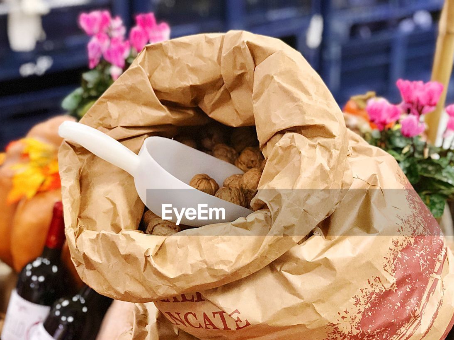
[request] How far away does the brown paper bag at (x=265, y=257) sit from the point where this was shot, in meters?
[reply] 0.846m.
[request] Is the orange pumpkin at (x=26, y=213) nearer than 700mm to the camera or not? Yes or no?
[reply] No.
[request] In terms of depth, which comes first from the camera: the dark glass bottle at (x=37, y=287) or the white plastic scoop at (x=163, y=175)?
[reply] The white plastic scoop.
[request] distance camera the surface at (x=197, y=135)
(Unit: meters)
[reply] 1.079m.
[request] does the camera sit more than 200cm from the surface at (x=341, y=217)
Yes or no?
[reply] No.
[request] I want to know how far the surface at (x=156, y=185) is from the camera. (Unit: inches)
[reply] 36.2in.
